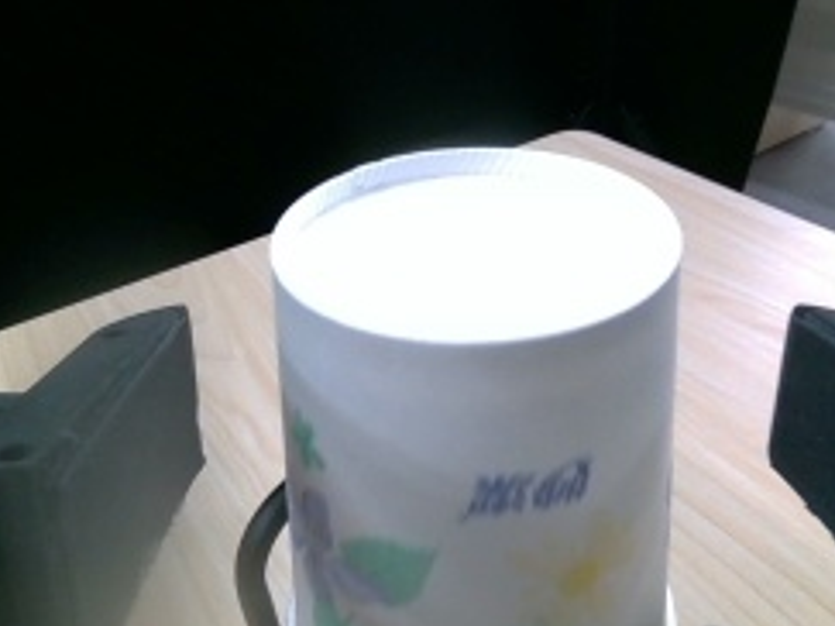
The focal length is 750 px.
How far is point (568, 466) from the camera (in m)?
0.086
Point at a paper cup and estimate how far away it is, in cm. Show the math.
Location: (475, 259)
Edges: (286, 429), (668, 429)
Size in the image = 668 − 286 = 382 px
True size ≈ 5.0 cm
Depth = focal length × true size ÷ size in the image = 750 × 5.0 ÷ 382 = 9.8 cm
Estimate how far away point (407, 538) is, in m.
0.092
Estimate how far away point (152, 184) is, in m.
1.040
